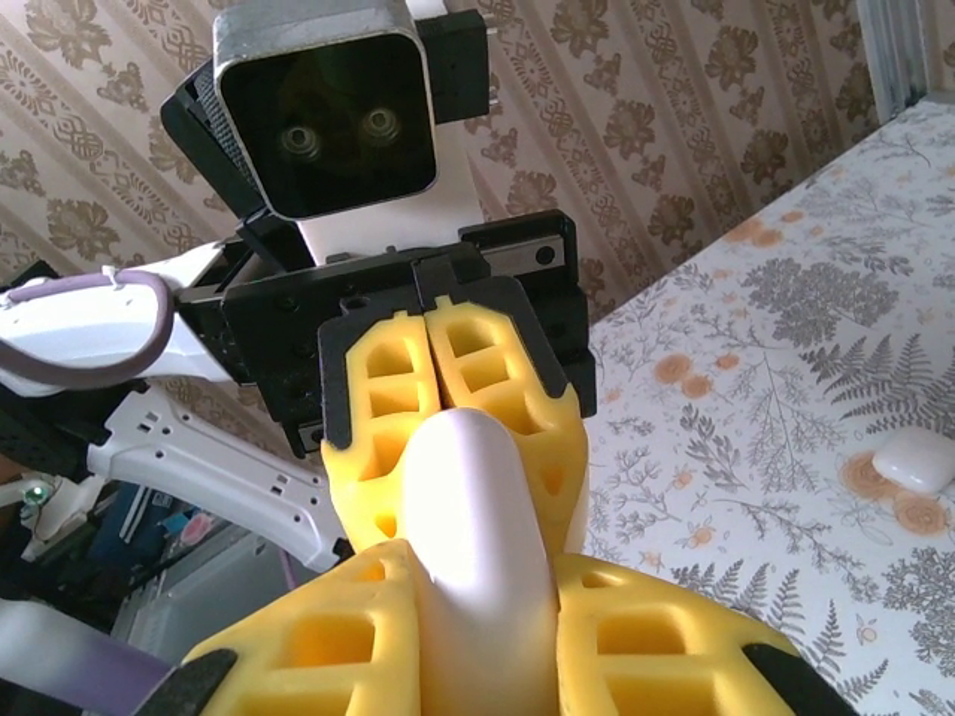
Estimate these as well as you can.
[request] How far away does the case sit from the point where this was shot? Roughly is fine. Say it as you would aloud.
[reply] three inches
